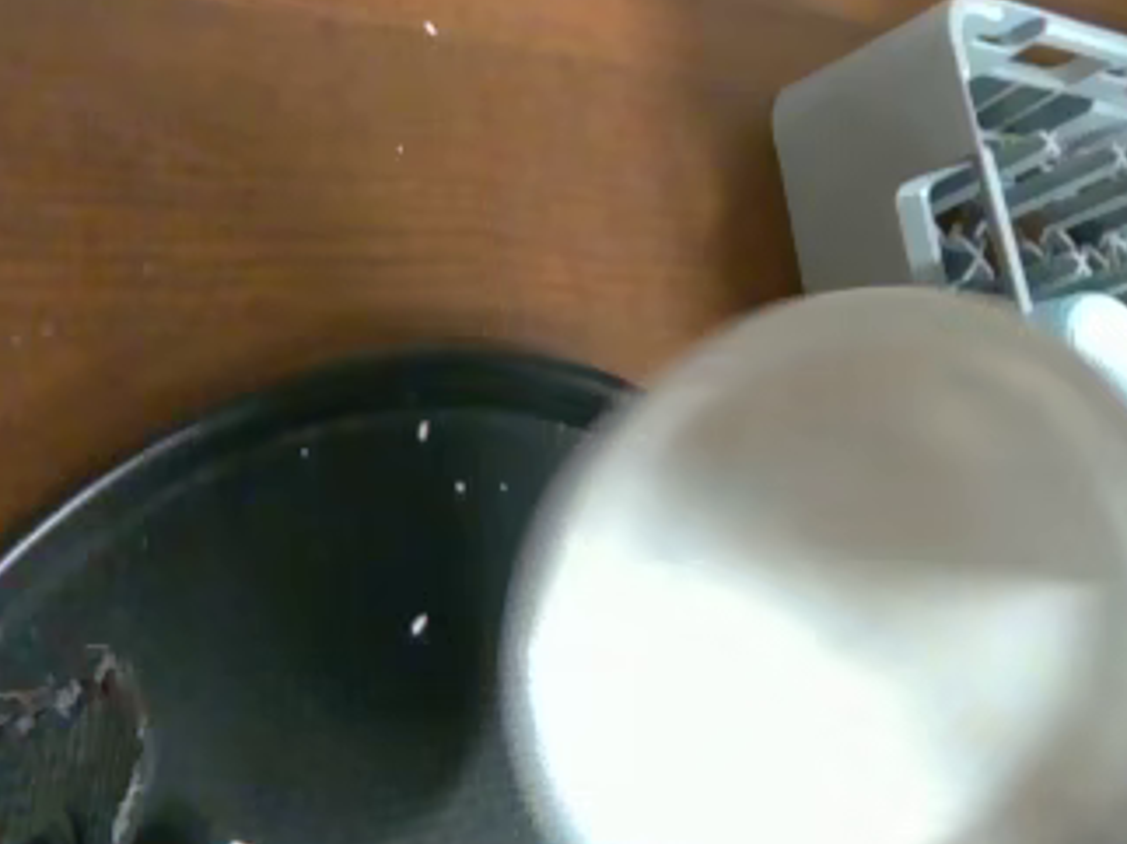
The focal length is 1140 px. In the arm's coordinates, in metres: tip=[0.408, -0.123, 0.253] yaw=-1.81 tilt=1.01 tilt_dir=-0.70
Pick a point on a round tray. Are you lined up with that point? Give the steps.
Round tray: at (278, 558)
Going straight down, the gripper lands at: (111, 745)
Gap right in the image ≈ 0.035 m
Gap up in the image ≈ 0.052 m
Image right, in the arm's axes = (cos(yaw), sin(yaw)) = (cos(-1.81), sin(-1.81)) = (-0.237, -0.972)
Image up, in the arm's axes = (-sin(yaw), cos(yaw)) = (0.972, -0.237)
Move = gap right × image right + gap up × image up = 0.035 × (-0.237, -0.972) + 0.052 × (0.972, -0.237) = (0.042, -0.046) m
New position = tip + move = (0.408, -0.123) + (0.042, -0.046) = (0.450, -0.169) m
Distance to move = √(0.042² + (-0.046)²) = 0.062 m
Lined up (within 0.02 m)? 0.062 ≥ 0.02, so no
